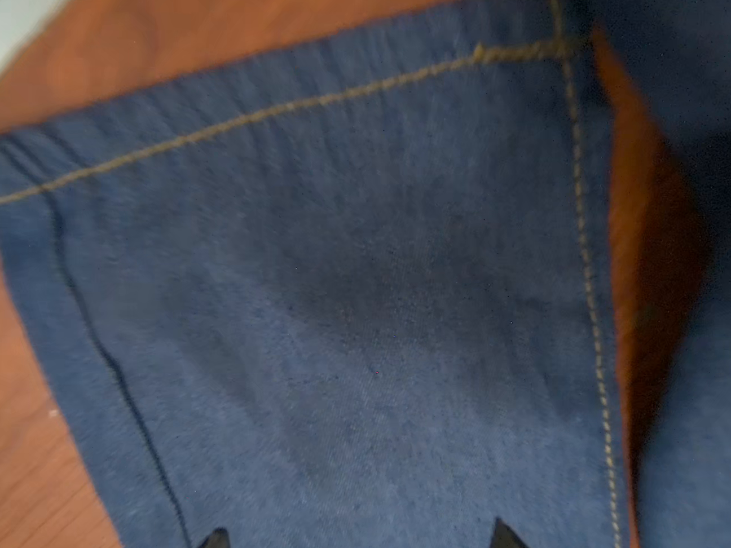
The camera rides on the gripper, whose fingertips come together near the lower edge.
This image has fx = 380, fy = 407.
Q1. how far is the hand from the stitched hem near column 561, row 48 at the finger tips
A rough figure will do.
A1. 13 cm

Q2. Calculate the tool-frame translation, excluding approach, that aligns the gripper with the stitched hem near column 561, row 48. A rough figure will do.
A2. right: 5 cm, then up: 10 cm

